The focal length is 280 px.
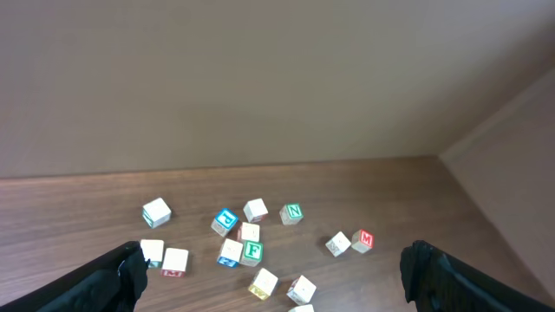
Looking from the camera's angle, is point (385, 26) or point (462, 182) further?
point (462, 182)

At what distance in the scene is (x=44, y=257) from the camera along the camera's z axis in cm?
37.0

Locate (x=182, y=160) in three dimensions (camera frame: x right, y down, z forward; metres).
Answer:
(-0.175, 0.008, 0.516)

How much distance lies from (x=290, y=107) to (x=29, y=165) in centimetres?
40.5

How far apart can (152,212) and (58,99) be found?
196 mm

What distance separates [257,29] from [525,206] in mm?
871

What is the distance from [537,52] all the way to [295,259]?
0.716m

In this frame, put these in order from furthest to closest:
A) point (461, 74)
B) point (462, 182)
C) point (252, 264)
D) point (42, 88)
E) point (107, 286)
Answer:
point (462, 182)
point (461, 74)
point (252, 264)
point (42, 88)
point (107, 286)

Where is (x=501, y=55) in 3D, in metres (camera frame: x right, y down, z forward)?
(0.481, -0.217, 0.598)

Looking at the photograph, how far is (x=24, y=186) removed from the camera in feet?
1.361

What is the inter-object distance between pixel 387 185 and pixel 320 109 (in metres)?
0.336

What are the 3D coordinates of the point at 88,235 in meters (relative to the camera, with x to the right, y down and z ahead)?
(-0.275, 0.115, 0.406)

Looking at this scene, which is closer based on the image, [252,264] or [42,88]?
[42,88]

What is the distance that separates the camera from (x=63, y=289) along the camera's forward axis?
0.206ft

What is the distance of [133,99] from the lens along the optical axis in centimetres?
37.4

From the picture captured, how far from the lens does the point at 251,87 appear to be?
43.0 centimetres

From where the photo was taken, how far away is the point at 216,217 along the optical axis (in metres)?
0.465

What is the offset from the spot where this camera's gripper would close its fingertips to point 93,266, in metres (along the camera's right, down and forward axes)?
(-0.047, -0.005, -0.022)

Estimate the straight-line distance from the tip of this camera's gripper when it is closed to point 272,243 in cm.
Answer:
43.0

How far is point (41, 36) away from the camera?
27.9cm

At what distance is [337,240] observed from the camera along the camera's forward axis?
53.1 cm

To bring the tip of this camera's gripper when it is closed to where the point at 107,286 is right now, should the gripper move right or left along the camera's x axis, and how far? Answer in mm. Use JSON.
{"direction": "left", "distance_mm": 45}

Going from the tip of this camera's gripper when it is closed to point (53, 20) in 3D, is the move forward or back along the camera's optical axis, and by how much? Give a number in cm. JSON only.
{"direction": "forward", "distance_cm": 17.6}

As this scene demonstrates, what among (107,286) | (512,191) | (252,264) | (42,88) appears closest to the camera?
(107,286)

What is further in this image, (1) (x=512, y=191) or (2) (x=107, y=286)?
(1) (x=512, y=191)

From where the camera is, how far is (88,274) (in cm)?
6.9

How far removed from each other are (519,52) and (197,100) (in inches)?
27.43
